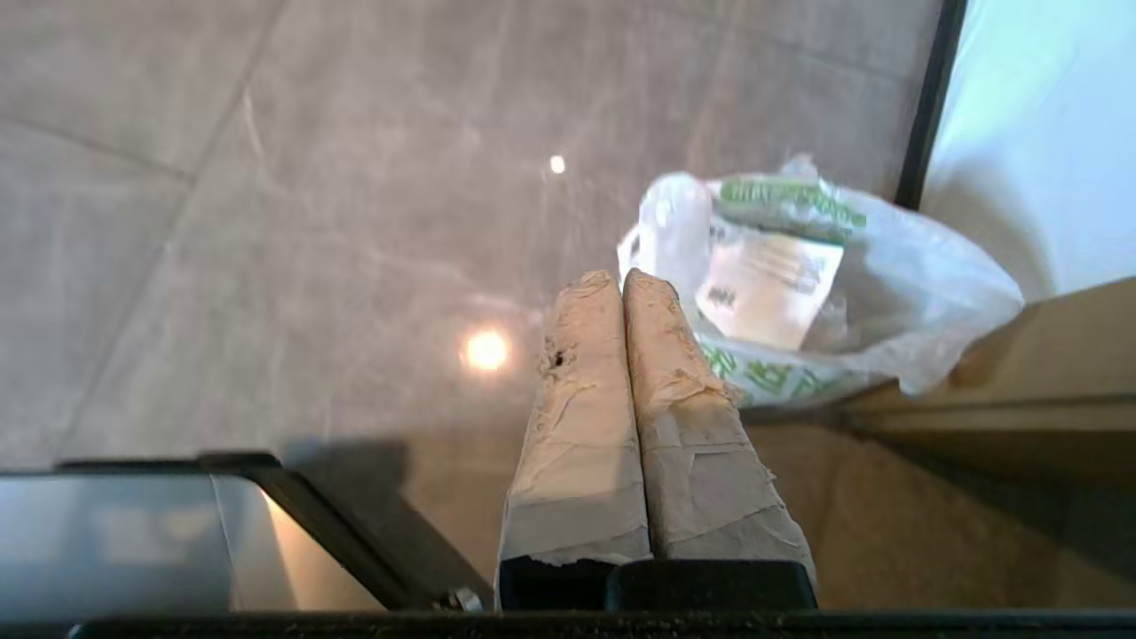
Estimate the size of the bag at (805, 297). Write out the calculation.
True size ≈ 27.3 cm
Endpoints: (639, 216), (951, 369)
Apparent size = √((951 - 639)² + (369 - 216)²) = 347 px
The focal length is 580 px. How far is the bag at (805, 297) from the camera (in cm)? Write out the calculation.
Depth = focal length · true size / apparent size = 580 · 27.3 / 347 = 45.6 cm
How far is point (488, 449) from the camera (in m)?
0.625
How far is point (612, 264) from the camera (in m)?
0.665
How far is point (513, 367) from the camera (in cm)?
64.2
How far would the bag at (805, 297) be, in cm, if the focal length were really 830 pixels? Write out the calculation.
Depth = focal length · true size / apparent size = 830 · 27.3 / 347 = 65.3 cm
